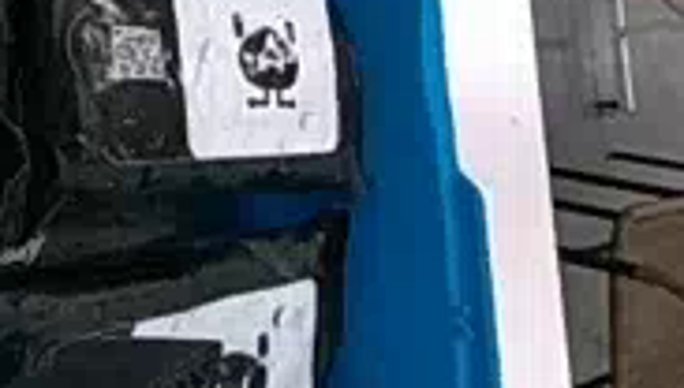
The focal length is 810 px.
depth from camera for the point at (555,91) approximately 1.99 m
How far off is the point at (678,132) from whoever took this picture? approximately 2.58 m
What is the depth separation between the point at (364,207) and the point at (517,218), the farther of the two? approximately 0.14 m
The point at (611,16) nearer to the lens than the point at (517,330)? Reply YES or NO. NO
How far off is the point at (584,229) from whoever took this picture? approximately 2.08 m
If you measured straight from the point at (584,229) to the point at (611,16) with a ruler, what would you get? approximately 0.59 m
